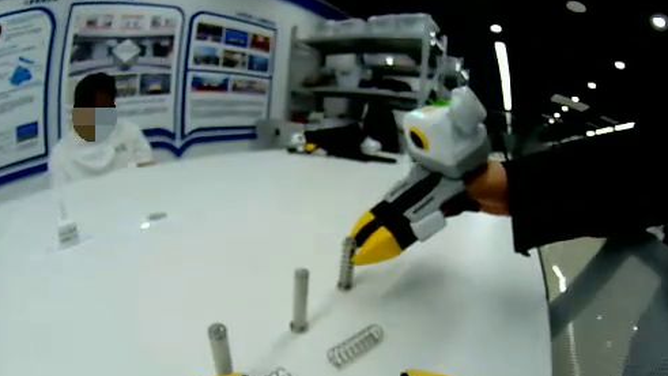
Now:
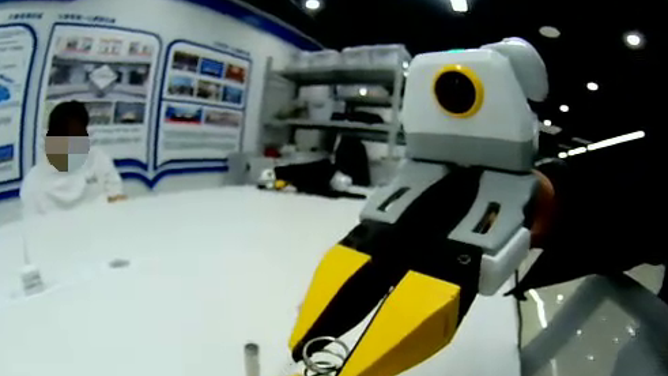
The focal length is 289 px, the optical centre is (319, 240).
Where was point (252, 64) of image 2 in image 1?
[277, 33]
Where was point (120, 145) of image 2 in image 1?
[147, 115]
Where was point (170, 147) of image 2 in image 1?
[198, 116]
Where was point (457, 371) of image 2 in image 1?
[490, 314]
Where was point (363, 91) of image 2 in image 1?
[390, 60]
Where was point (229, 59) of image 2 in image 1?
[253, 29]
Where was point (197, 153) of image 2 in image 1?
[225, 121]
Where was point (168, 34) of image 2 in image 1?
[189, 7]
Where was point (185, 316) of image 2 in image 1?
[227, 259]
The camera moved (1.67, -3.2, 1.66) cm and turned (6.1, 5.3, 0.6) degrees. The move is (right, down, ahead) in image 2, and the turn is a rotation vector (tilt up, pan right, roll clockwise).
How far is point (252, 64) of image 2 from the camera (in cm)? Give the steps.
Match in image 1: (277, 33)
Lens distortion: too large to triangulate
Depth ≈ 248.1 cm
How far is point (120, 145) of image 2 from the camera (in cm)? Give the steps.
Match in image 1: (147, 115)
Lens distortion: too large to triangulate
Depth ≈ 171.0 cm
